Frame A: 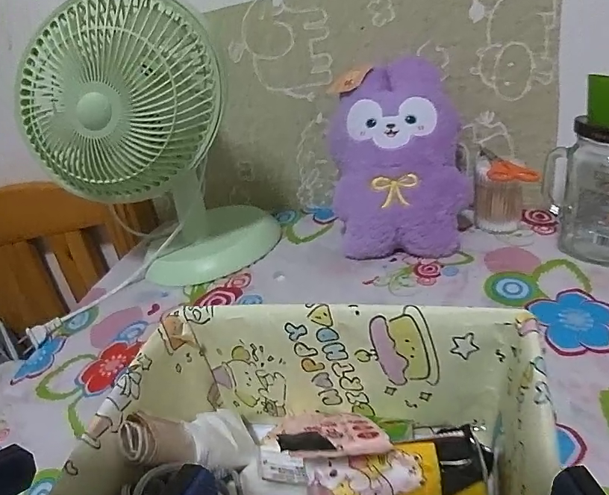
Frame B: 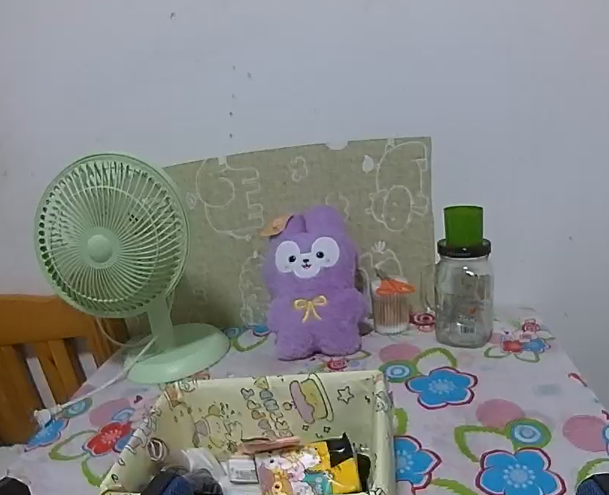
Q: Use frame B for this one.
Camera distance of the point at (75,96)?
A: 72.3 cm
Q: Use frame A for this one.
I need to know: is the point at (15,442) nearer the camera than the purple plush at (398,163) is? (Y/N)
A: Y
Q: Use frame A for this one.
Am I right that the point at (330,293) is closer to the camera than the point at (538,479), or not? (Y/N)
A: N
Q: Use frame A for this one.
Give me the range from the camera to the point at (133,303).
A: 47.9 cm
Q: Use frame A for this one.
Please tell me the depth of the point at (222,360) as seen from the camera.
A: 25.6 cm
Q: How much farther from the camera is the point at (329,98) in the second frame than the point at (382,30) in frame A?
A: 18.8 cm
